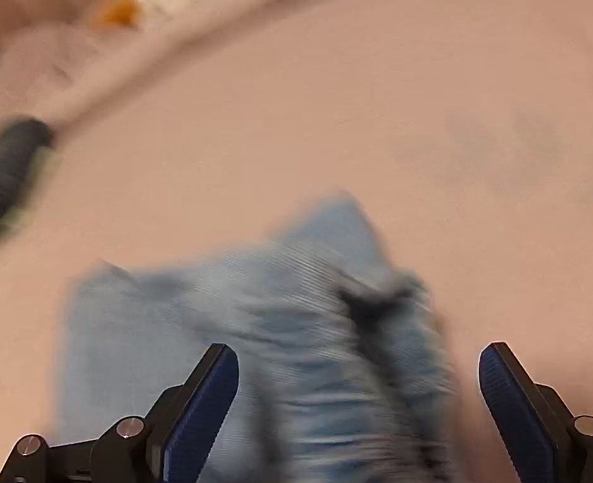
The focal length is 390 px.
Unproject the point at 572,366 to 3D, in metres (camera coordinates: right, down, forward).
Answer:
(0.106, 0.050, 0.120)

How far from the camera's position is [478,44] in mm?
273

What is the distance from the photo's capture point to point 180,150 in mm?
363

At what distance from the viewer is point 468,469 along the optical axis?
0.116 metres

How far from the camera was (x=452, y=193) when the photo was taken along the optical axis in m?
0.197

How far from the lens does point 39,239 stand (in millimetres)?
416

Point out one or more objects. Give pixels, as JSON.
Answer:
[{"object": "jeans", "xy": [269, 379]}]

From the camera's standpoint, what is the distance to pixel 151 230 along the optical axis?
301 millimetres

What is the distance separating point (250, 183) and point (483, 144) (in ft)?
0.526

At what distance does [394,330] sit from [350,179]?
0.118 metres

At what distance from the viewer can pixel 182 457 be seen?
0.245 ft

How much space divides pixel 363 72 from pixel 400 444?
0.291 metres

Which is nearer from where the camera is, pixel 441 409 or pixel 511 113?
pixel 441 409

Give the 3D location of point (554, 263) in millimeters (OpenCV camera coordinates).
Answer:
(115, 10, 148)

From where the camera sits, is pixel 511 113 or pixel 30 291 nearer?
pixel 511 113

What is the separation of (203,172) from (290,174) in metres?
0.092

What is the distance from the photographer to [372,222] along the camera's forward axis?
0.208m

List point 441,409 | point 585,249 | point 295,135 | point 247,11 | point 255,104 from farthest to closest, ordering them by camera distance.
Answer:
point 247,11, point 255,104, point 295,135, point 585,249, point 441,409
